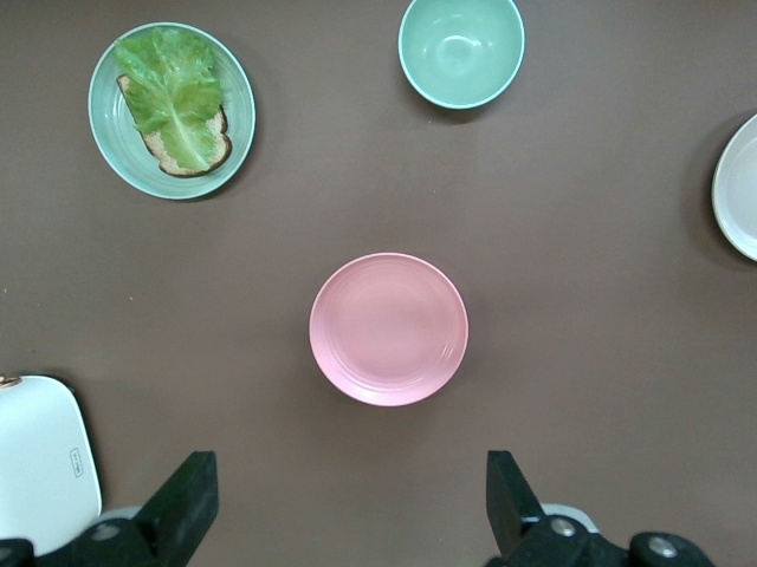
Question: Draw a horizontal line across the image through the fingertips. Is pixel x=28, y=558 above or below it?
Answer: Pixel x=28, y=558 appears below the fingertips in the image.

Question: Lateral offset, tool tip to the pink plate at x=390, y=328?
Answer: Around 2.1cm right.

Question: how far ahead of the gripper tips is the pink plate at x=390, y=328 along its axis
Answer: 43.0cm along the approach axis.

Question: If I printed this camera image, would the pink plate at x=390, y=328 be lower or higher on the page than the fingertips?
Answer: In the camera image, the pink plate at x=390, y=328 appears higher than the fingertips.

